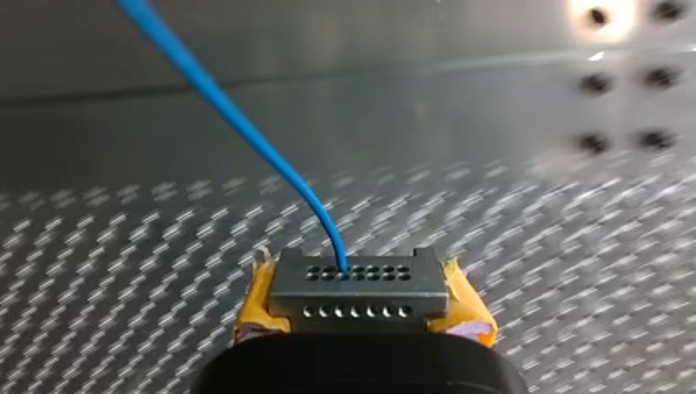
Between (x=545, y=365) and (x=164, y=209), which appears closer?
(x=164, y=209)

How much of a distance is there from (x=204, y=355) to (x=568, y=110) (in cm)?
25.6

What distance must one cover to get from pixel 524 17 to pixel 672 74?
0.075m

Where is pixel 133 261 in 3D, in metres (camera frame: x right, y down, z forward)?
(-0.128, 0.030, 0.293)

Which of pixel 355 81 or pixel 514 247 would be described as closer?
pixel 355 81

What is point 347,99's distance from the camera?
0.246 m

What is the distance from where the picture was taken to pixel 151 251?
11.39 inches

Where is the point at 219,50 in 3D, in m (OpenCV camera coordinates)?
(-0.064, -0.078, 0.241)

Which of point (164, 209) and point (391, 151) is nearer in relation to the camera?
point (391, 151)

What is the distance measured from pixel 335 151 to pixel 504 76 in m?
0.090

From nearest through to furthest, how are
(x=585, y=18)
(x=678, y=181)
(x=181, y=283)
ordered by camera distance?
(x=585, y=18), (x=678, y=181), (x=181, y=283)

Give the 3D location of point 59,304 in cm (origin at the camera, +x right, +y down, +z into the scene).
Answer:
(-18.1, 5.8, 31.0)

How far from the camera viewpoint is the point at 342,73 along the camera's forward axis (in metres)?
0.241

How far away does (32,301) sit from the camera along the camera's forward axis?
31.1cm

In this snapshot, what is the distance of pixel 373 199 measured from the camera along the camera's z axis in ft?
0.872

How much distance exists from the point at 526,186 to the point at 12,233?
0.293 m

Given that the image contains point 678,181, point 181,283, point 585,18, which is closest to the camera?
point 585,18

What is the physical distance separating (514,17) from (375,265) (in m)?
0.154

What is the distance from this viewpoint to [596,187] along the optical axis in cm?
25.4

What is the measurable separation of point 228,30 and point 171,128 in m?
0.060

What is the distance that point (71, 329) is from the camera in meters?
0.317

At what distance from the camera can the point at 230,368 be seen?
0.083 meters

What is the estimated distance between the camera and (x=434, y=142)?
0.251 metres
